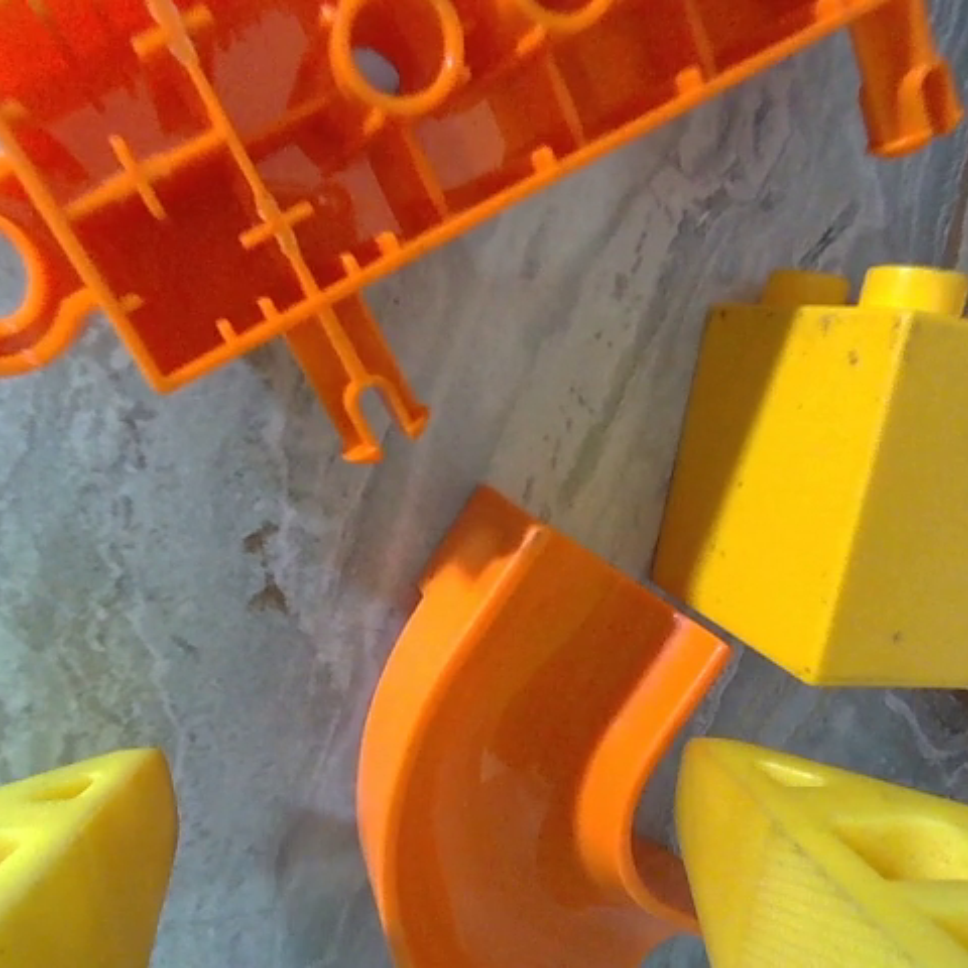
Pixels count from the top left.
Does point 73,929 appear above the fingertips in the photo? No.
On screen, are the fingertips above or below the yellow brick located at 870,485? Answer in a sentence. The fingertips appear below the yellow brick located at 870,485 in the image.
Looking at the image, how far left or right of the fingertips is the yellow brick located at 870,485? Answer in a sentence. Compared with the fingertips, the yellow brick located at 870,485 sits off to the side by 4.3 centimeters right.
